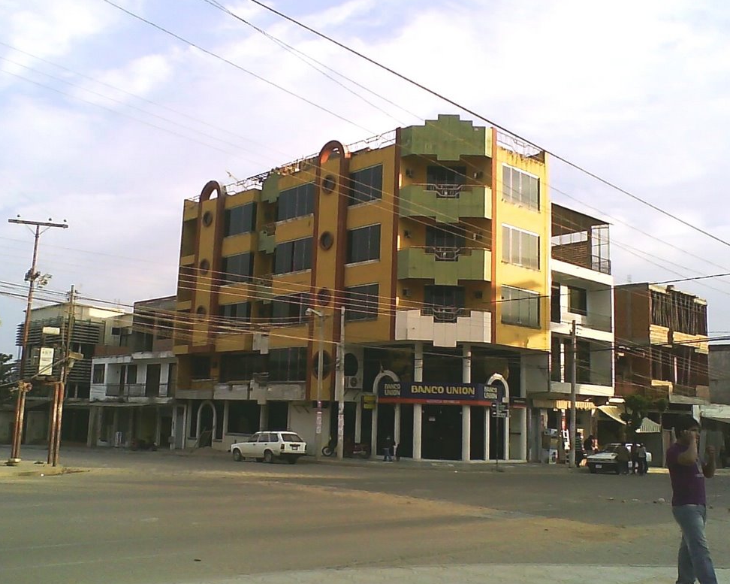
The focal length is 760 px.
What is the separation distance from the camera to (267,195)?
52.3 meters

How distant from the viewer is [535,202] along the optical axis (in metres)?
45.3

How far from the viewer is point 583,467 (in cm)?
4123

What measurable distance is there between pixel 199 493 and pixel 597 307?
3711 cm

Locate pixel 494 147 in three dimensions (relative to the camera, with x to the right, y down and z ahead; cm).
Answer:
(730, -813, 4300)

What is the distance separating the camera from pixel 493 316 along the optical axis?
41.6m

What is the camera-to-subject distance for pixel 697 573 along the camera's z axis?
755cm

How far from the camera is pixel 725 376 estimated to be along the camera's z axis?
62438 millimetres

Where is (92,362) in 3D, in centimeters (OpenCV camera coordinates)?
(-2279, 591, 6406)

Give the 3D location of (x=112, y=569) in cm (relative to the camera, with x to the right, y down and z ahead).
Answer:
(-308, 338, 933)

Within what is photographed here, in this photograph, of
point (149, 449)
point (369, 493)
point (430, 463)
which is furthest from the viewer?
point (149, 449)

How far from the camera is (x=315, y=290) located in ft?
151

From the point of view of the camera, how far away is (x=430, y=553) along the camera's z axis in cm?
1117

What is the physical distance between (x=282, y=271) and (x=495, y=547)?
3838 cm

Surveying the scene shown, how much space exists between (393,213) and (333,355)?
9.08 m

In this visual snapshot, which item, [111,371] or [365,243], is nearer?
[365,243]

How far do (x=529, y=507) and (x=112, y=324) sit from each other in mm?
55989

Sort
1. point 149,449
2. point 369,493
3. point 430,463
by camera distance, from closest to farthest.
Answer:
point 369,493 → point 430,463 → point 149,449

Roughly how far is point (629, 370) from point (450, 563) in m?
46.9

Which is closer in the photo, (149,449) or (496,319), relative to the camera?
(496,319)

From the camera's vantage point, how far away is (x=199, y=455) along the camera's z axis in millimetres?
47042

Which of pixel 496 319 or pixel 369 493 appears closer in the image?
pixel 369 493

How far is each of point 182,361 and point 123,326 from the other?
13.2m
